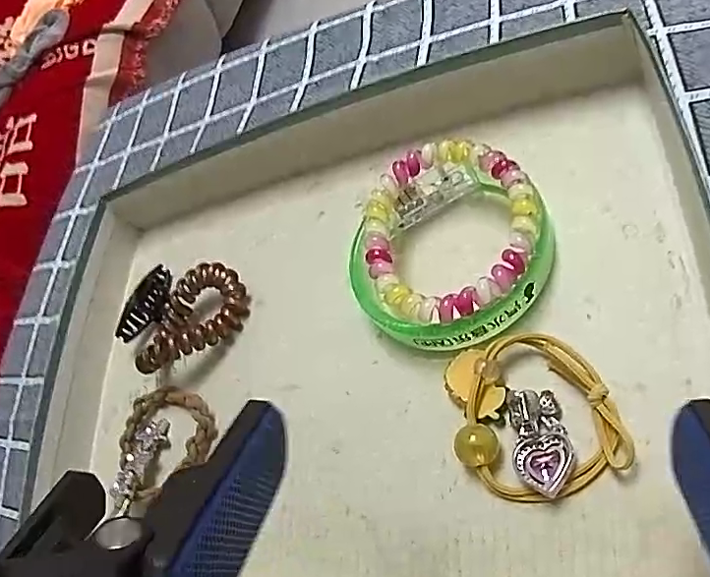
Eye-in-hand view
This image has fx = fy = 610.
- larger camera distance pixel (15, 491) or pixel (29, 143): pixel (29, 143)
- pixel (109, 132) camera range: 44.3 centimetres
- deeper object, pixel (608, 255) vs pixel (513, 118): pixel (513, 118)
- estimated depth of pixel (479, 2): 29.5 centimetres
- depth to pixel (294, 148): 27.3 centimetres
- range pixel (29, 143) to pixel (513, 118): 93.9 centimetres
